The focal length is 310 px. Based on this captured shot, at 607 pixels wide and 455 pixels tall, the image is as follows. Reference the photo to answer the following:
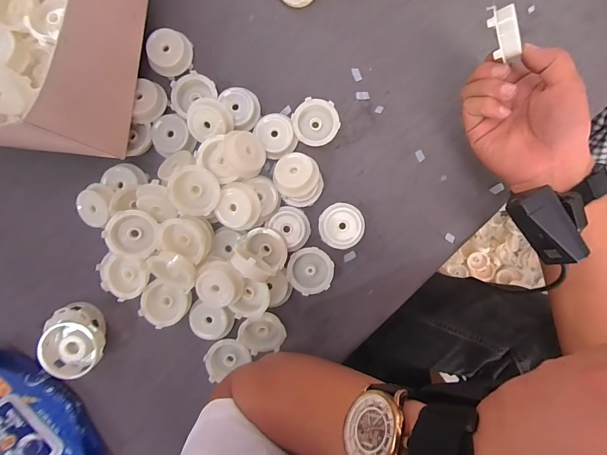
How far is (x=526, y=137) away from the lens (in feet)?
0.937

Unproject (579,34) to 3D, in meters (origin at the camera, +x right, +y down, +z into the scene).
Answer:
(0.329, -0.231, 0.365)

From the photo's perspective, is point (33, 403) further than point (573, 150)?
Yes

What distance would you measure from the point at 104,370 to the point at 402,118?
1.583ft

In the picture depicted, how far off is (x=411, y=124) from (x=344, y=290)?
8.61 inches

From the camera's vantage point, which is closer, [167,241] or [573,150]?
[573,150]

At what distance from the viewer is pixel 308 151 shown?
0.374 meters

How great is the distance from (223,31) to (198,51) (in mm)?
39

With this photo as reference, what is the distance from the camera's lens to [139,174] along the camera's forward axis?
1.198ft

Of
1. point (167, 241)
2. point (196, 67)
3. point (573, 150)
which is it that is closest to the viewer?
point (573, 150)

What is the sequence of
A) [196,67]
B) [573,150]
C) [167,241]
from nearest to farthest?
[573,150]
[167,241]
[196,67]

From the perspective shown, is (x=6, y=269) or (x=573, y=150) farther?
(x=6, y=269)

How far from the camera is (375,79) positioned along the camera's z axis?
14.72 inches

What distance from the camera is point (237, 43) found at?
1.245 ft

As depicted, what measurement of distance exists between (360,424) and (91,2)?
1.262 ft

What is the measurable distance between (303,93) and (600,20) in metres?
0.364

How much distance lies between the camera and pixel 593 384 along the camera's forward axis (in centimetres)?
12.7

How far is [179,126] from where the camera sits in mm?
364

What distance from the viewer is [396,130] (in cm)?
37.4

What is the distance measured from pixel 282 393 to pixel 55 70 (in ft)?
1.087

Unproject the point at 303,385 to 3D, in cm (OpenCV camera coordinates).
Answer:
(0.0, 13.8, 26.6)

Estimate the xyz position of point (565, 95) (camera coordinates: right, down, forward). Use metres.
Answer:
(0.225, -0.113, 0.263)

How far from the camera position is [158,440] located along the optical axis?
1.253 ft
